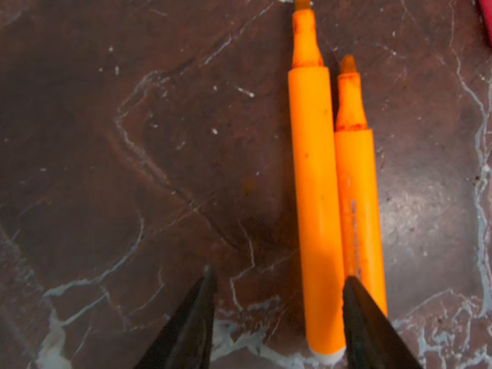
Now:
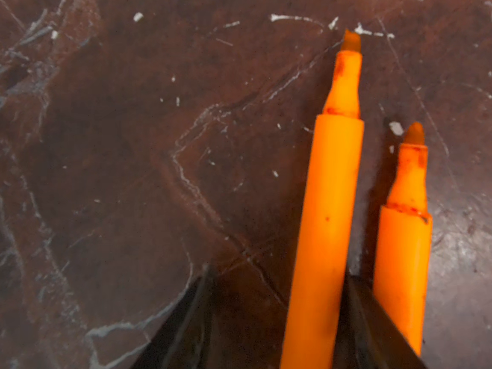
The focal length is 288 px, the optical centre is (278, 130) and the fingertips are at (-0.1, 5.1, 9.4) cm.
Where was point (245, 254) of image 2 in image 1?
[191, 205]
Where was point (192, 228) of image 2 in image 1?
[140, 187]
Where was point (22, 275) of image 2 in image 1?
out of view
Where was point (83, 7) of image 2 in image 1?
out of view
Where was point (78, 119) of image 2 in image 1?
[16, 92]
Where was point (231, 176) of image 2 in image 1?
[173, 137]
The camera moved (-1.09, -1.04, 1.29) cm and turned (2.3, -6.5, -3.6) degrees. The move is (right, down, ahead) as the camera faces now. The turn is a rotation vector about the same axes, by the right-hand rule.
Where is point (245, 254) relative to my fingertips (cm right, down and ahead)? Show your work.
Same point in image 1: (191, 205)
Lens distortion: small
With the camera's turn undone = (191, 205) rotated by (-2.3, 6.5, 3.6) degrees = (220, 211)
Disparity in y = 211 - 254 = -43 px
Pixels from centre = 211 - 130 = 81 px
Depth = (focal length * move down - pixels from centre * move ahead) / disparity = (288 * (-1.04) - 81 * 1.29) / (-43) = (-299.52 - 104.49) / (-43) = -404.01 / (-43) = 9.4 cm
Right of the camera ~ -1.1 cm
Down from the camera ~ 3.8 cm
Offset = (right, down, depth) - fingertips = (-1.1, 3.8, 9.4) - (-0.1, 5.1, 9.4) = (-1.0, -1.3, 0.0) cm
Between the fingers? maybe
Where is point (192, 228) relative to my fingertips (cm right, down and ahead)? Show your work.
Same point in image 1: (140, 187)
Lens distortion: small
With the camera's turn undone = (140, 187) rotated by (-2.3, 6.5, 3.6) degrees = (174, 189)
Disparity in y = 189 - 228 = -39 px
Pixels from centre = 189 - 130 = 59 px
Depth = (focal length * move down - pixels from centre * move ahead) / disparity = (288 * (-1.04) - 59 * 1.29) / (-39) = (-299.52 - 76.11) / (-39) = -375.63 / (-39) = 9.6 cm
Right of the camera ~ -2.9 cm
Down from the camera ~ 3.1 cm
Offset = (right, down, depth) - fingertips = (-2.9, 3.1, 9.6) - (-0.1, 5.1, 9.4) = (-2.8, -2.0, 0.2) cm
Between the fingers? maybe
